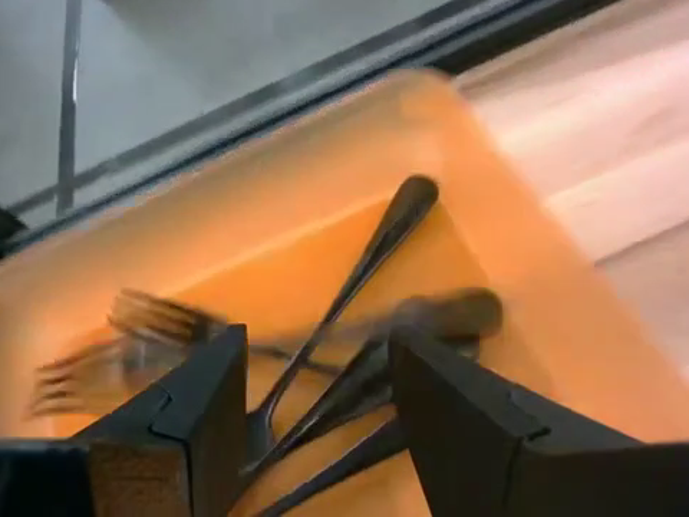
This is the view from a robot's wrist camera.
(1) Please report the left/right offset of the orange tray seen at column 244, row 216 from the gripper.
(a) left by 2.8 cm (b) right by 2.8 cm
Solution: a
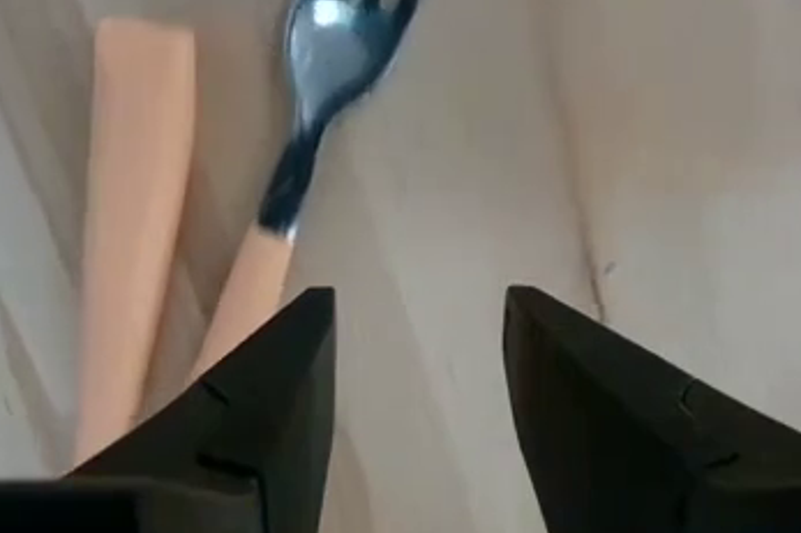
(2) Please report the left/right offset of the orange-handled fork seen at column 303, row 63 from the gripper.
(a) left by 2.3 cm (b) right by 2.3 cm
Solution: a
